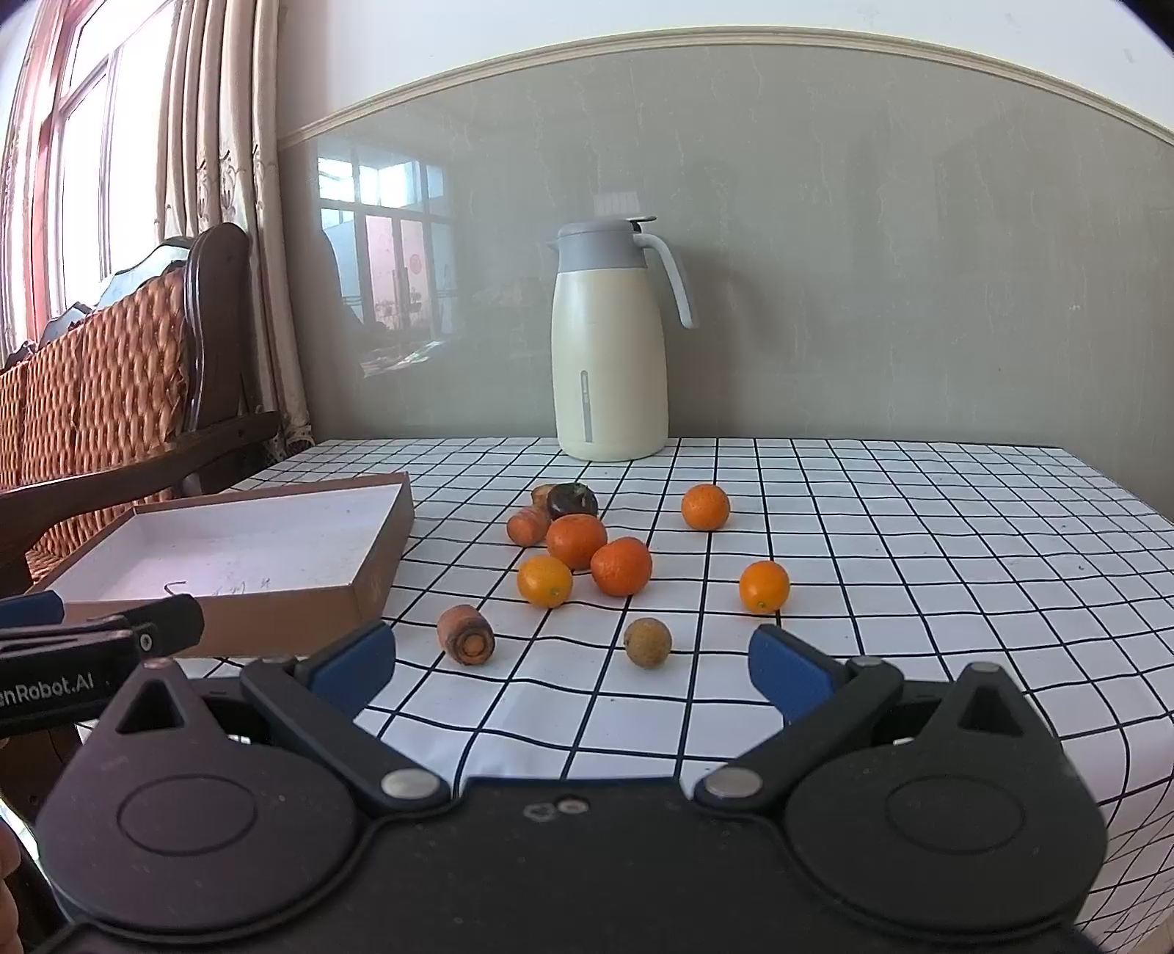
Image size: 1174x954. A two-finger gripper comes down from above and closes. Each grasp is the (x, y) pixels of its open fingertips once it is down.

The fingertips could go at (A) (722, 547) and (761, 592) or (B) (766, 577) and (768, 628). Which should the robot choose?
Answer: B

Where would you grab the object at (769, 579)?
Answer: [[723, 578], [807, 625]]

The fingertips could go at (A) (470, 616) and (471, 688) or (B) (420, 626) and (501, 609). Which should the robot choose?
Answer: A

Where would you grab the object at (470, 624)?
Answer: [[423, 658], [512, 640]]

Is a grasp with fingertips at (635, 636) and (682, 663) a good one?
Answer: Yes

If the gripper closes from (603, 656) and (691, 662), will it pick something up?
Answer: Yes

